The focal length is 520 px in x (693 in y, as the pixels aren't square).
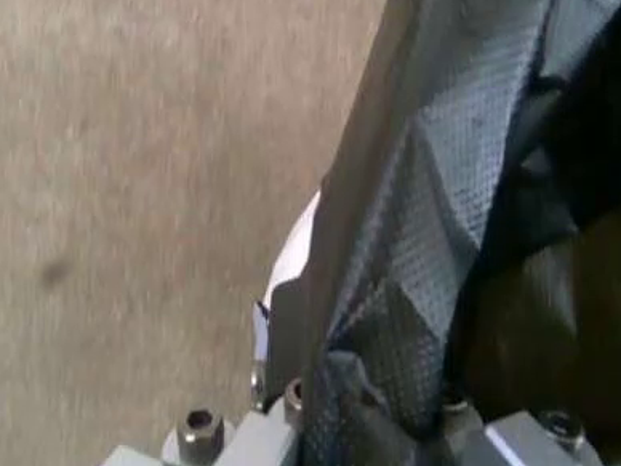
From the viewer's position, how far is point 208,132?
1.391ft

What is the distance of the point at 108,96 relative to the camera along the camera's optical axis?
39.3cm

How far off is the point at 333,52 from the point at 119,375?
0.284 m

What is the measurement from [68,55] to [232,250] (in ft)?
0.539

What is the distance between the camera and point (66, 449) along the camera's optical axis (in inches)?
13.47

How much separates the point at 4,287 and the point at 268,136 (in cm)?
21.8

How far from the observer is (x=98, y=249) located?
37.3 centimetres

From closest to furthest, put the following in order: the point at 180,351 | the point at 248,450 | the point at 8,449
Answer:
the point at 248,450, the point at 8,449, the point at 180,351

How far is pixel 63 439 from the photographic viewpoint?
343 mm

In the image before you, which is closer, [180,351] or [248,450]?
[248,450]

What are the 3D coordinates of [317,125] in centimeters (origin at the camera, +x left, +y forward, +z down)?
(-0.6, 46.8, -7.1)

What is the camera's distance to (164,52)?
417 millimetres

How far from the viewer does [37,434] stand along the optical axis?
336mm

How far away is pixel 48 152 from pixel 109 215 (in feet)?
0.173

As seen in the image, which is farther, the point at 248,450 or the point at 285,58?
the point at 285,58

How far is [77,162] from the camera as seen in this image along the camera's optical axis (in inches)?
14.80

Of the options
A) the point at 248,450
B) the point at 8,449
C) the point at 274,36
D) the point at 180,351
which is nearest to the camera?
the point at 248,450

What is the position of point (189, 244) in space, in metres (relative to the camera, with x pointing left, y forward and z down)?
(0.094, 0.403, 0.007)

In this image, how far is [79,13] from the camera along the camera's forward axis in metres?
0.393

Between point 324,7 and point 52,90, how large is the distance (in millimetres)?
243

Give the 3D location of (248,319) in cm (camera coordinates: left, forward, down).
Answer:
(4.9, 41.4, 5.2)
